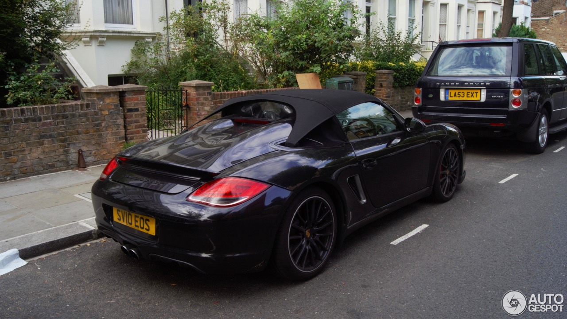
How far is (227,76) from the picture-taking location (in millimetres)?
11703

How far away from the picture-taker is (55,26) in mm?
7938

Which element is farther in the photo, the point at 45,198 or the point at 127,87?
the point at 127,87

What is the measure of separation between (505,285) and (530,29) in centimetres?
3911

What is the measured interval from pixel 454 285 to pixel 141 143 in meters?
2.94

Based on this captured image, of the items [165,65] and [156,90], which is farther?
[165,65]

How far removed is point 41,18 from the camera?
768cm

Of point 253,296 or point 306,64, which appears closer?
point 253,296

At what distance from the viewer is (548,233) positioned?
496 centimetres

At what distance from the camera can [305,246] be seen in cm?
388

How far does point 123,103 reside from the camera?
775cm

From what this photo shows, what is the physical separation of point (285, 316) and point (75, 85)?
728cm

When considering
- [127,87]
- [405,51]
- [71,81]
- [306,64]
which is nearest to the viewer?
[127,87]

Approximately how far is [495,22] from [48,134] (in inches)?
1283

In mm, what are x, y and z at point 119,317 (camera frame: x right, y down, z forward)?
(-1117, 1075, 3422)

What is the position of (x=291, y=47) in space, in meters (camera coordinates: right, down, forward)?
(0.17, -2.47, 11.05)

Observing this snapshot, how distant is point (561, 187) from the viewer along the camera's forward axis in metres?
6.73

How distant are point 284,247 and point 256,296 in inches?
17.1

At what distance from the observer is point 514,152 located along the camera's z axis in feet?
30.3

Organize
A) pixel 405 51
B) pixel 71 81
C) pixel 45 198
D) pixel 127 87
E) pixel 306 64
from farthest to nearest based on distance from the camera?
1. pixel 405 51
2. pixel 306 64
3. pixel 71 81
4. pixel 127 87
5. pixel 45 198

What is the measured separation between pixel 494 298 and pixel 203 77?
9.35 m

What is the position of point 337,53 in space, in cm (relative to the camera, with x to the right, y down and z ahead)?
(124, -245, 1159)

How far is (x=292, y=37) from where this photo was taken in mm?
11086
